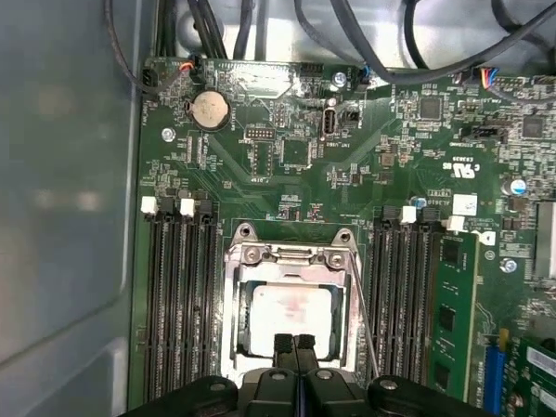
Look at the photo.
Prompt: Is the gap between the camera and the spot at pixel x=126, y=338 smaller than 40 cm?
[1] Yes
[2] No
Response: [1] Yes

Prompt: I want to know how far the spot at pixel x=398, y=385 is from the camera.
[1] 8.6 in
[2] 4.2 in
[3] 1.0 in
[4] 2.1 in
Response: [2] 4.2 in

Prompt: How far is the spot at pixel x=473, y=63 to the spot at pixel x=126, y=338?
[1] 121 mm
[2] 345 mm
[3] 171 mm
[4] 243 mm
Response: [4] 243 mm

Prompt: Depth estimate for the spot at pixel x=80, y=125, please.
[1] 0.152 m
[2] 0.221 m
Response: [1] 0.152 m

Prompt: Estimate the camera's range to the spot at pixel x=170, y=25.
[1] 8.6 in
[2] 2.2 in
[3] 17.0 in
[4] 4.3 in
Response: [1] 8.6 in

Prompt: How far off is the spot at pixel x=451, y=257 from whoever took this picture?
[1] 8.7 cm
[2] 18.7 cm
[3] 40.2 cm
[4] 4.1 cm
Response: [2] 18.7 cm

